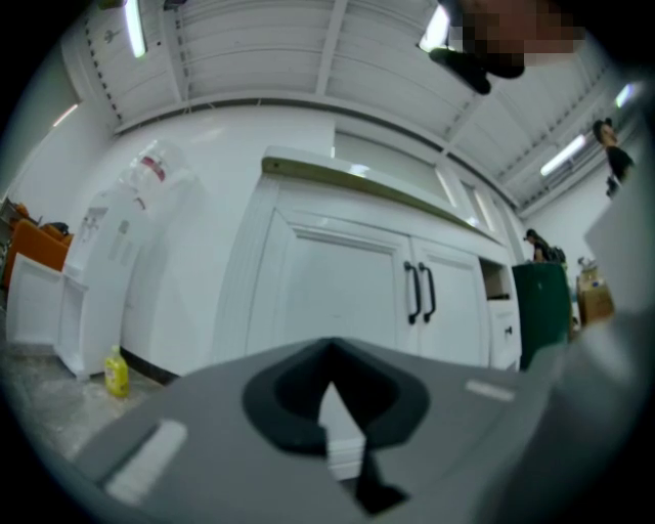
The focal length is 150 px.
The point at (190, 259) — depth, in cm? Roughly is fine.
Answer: The depth of the point at (190, 259) is 62 centimetres.
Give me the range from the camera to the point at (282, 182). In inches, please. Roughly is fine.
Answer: The depth of the point at (282, 182) is 11 inches.
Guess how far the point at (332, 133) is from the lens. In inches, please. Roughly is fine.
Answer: Looking through the camera, the point at (332, 133) is about 49 inches away.
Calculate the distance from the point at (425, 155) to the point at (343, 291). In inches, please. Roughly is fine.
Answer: distance from the point at (425, 155) to the point at (343, 291) is roughly 99 inches
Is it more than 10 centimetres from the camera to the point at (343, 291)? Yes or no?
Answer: Yes.
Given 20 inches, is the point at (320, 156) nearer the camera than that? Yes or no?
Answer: Yes.
